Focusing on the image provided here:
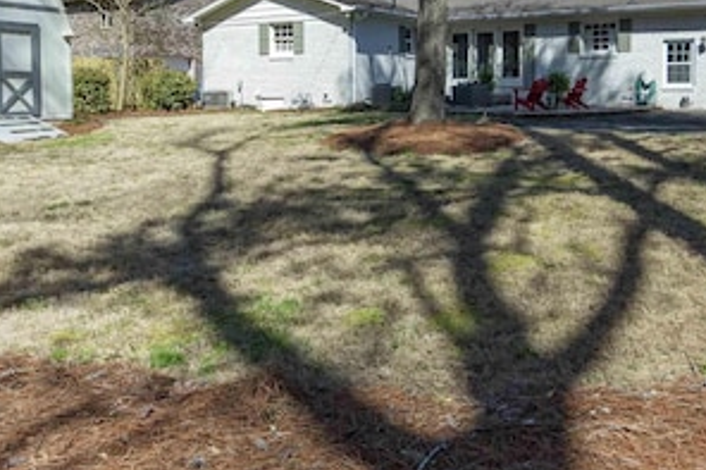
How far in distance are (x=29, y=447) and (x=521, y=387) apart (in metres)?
1.93

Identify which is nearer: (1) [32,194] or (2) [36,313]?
(2) [36,313]

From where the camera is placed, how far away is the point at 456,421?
3082mm

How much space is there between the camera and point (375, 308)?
14.5 ft

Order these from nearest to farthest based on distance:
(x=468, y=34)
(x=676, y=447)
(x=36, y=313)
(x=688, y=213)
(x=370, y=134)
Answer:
1. (x=676, y=447)
2. (x=36, y=313)
3. (x=688, y=213)
4. (x=370, y=134)
5. (x=468, y=34)

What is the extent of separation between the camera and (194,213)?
7.23 metres

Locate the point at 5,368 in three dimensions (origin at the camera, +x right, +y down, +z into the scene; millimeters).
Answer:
(-1617, 604, 3860)

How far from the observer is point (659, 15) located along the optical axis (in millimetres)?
19280

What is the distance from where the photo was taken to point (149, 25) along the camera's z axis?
29.5 metres

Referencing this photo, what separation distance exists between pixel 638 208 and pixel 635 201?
27 cm

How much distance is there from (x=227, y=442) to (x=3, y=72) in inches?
585

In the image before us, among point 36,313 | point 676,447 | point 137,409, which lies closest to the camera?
point 676,447

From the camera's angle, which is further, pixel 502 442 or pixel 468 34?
pixel 468 34

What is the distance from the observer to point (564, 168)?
831 centimetres

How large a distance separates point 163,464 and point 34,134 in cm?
1377

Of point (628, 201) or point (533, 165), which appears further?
point (533, 165)

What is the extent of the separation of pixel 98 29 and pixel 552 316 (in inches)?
1240

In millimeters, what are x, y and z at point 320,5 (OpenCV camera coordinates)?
(-874, -6311, 20468)

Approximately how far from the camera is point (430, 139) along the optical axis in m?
9.90

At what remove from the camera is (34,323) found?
14.8 ft

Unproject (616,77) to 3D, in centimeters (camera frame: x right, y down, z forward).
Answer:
(736, -438, 2034)

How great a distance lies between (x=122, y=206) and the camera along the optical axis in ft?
25.3

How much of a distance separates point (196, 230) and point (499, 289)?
2.97m
